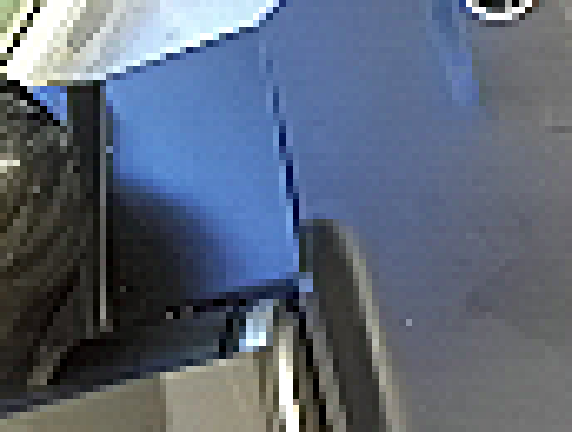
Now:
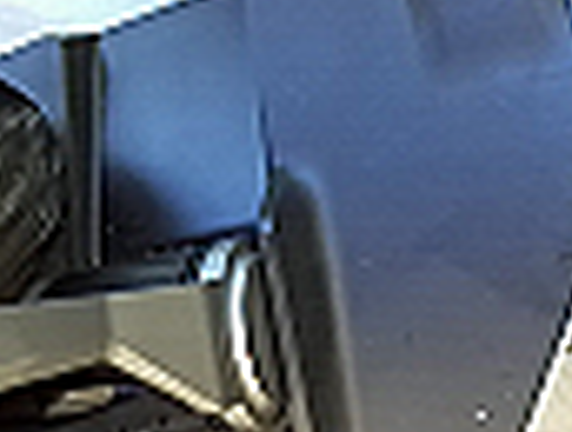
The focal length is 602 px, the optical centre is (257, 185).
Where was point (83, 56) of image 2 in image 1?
[89, 103]
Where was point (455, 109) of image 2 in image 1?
[498, 158]
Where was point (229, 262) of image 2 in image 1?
[273, 326]
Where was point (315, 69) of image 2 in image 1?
[347, 118]
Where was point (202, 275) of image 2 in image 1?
[247, 341]
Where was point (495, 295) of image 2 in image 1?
[556, 355]
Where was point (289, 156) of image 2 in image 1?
[319, 210]
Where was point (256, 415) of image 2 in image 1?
out of view
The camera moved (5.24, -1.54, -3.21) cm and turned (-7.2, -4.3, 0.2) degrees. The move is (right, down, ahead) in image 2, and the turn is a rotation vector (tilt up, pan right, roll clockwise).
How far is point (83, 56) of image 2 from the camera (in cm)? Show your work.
In image 1: (89, 103)
Lens distortion: small
With the camera's turn undone = (89, 103) rotated by (7.2, 4.3, -0.2) degrees = (133, 27)
Disparity in x = 133 - 83 = 50 px
Pixels from centre = 133 - 257 = -124 px
Depth = (focal length * move right - pixels from centre * move ahead) / disparity = (602 * 5.24 - (-124) * (-3.21)) / 50 = (3154.48 - 398.04) / 50 = 2756.44 / 50 = 55.1 cm
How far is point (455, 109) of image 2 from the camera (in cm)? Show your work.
In image 1: (498, 158)
Lens distortion: small
With the camera's turn undone = (498, 158) rotated by (7.2, 4.3, -0.2) degrees = (556, 78)
Disparity in x = 556 - 455 = 101 px
Pixels from centre = 556 - 257 = 299 px
Depth = (focal length * move right - pixels from centre * move ahead) / disparity = (602 * 5.24 - 299 * (-3.21)) / 101 = (3154.48 - (-959.79)) / 101 = 4114.27 / 101 = 40.7 cm
